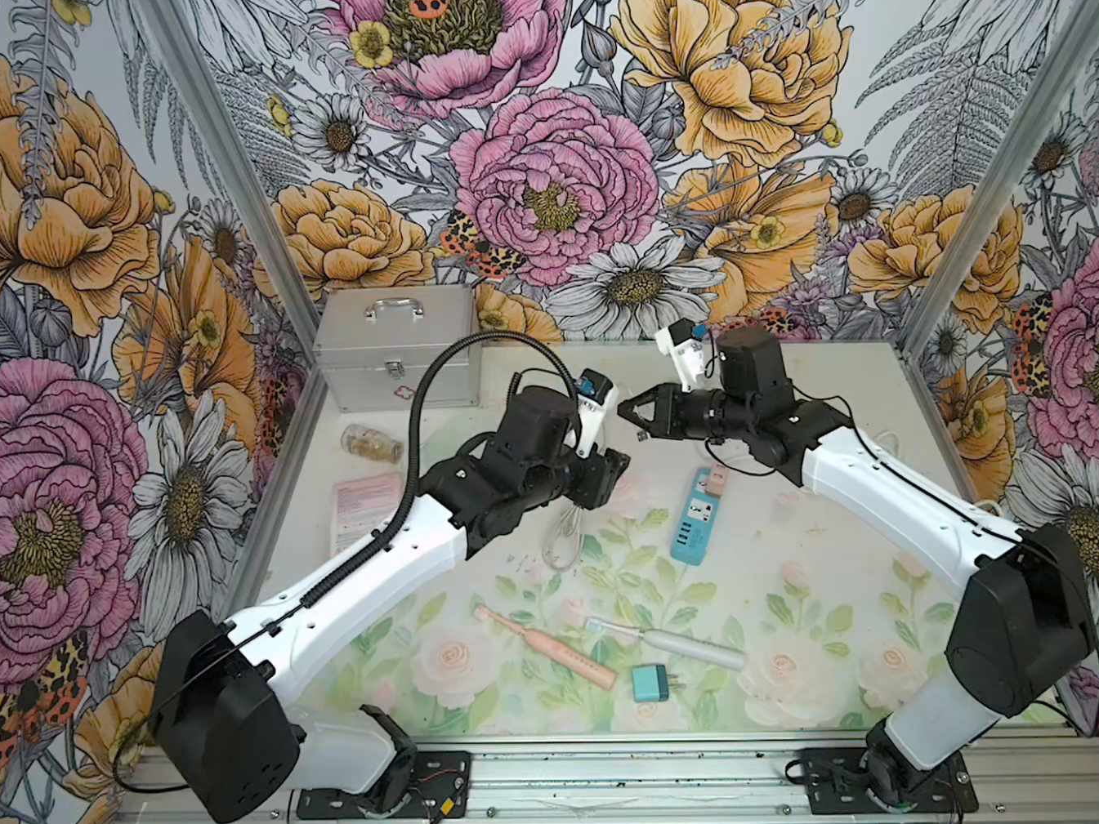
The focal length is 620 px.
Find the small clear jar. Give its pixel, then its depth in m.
(356, 439), 1.046 m
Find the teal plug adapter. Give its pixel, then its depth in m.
(650, 682), 0.813 m
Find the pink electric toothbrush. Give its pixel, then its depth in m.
(589, 667), 0.826 m
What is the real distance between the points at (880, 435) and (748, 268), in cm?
37.9
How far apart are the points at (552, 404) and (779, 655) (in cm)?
52.5
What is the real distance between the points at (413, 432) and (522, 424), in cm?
10.2
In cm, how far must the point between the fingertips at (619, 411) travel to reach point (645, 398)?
5.1
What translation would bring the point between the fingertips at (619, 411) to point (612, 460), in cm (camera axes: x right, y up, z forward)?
-1.3, -5.4, -11.1
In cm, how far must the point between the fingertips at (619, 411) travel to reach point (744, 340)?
21.3
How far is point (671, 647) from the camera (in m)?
0.86
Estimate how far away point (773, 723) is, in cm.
80.4
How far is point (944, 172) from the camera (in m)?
1.00
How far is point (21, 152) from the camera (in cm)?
61.3
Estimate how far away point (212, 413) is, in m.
0.93
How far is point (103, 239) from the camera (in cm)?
71.7
